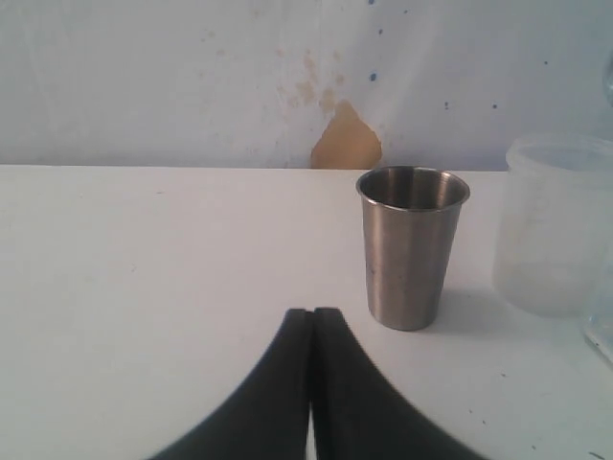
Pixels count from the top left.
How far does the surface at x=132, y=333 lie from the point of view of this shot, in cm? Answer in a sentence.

The camera is 39.9 centimeters from the surface at x=132, y=333.

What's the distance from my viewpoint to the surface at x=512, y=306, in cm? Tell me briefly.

43.4 centimeters from the camera.

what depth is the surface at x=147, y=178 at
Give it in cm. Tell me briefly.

Approximately 70.0 centimeters.

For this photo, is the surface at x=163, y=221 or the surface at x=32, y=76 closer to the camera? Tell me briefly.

Going with the surface at x=163, y=221.

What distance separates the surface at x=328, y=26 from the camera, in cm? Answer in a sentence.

I'd estimate 65.6 centimeters.

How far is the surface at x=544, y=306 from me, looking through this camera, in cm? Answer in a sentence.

The camera is 41.2 centimeters from the surface at x=544, y=306.

